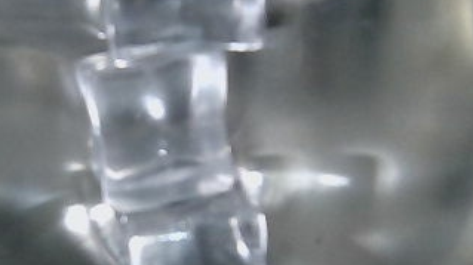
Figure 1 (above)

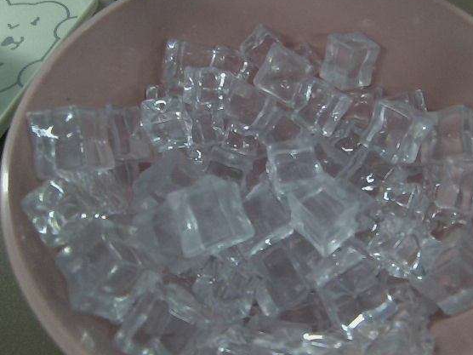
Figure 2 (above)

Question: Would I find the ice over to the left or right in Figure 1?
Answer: left

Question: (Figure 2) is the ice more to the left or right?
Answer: right

